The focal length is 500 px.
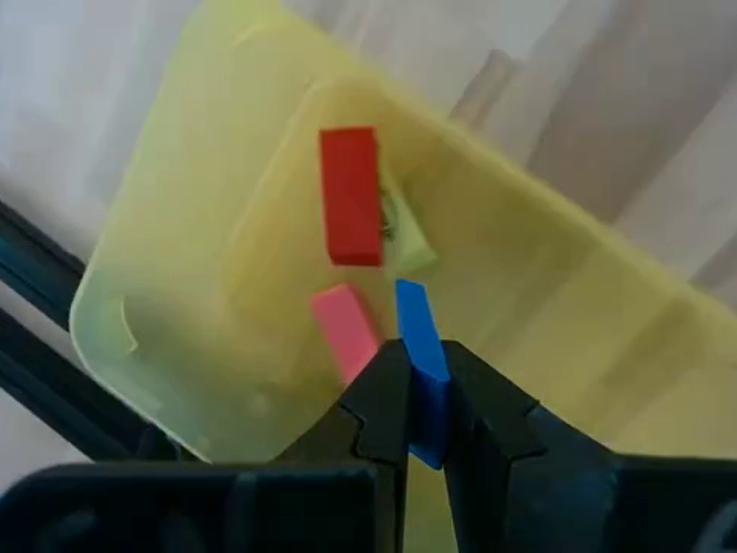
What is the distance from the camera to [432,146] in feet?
0.594

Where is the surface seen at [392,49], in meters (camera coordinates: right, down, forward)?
(0.009, -0.081, 0.177)

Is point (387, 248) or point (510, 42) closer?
point (510, 42)

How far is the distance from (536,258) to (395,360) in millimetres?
106

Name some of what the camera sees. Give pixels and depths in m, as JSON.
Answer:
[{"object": "pink eraser", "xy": [344, 329], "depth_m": 0.197}, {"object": "yellow bin", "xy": [180, 261], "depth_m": 0.222}, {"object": "red eraser", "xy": [350, 195], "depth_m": 0.177}, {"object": "blue eraser", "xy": [419, 346], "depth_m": 0.099}]

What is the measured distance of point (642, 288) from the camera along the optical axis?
172mm

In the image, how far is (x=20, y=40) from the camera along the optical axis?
0.217m

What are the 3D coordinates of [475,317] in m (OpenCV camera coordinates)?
(0.041, 0.016, 0.192)

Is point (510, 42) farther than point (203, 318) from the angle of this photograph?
No

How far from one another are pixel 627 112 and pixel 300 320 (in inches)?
5.71

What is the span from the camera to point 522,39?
0.540 ft

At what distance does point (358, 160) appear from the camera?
0.571ft

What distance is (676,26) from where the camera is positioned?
5.98 inches

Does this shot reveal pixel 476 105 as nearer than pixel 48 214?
Yes

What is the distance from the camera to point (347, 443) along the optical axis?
63 mm

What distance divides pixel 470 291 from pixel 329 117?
85mm

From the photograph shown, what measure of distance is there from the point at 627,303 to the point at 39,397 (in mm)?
279

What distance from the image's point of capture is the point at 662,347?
6.88 inches
